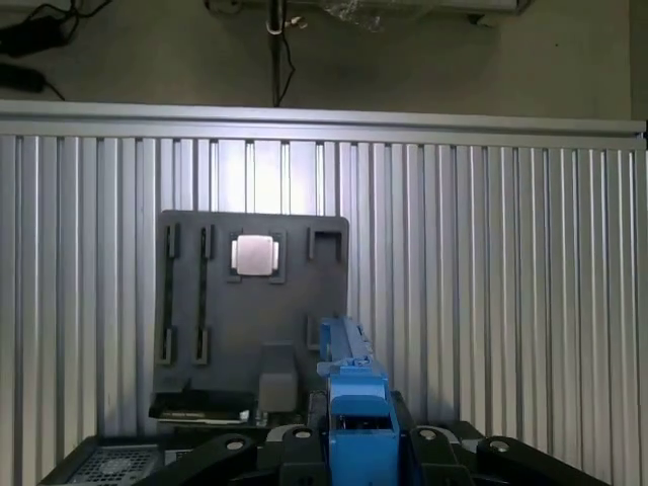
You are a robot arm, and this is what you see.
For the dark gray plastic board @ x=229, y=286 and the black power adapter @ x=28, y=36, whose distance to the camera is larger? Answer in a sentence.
In terms of distance to the camera, between the dark gray plastic board @ x=229, y=286 and the black power adapter @ x=28, y=36 the larger belongs to the black power adapter.
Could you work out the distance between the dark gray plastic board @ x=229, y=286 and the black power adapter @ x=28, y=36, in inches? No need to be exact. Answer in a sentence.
As the crow flies, the dark gray plastic board @ x=229, y=286 to the black power adapter @ x=28, y=36 is 51 inches.
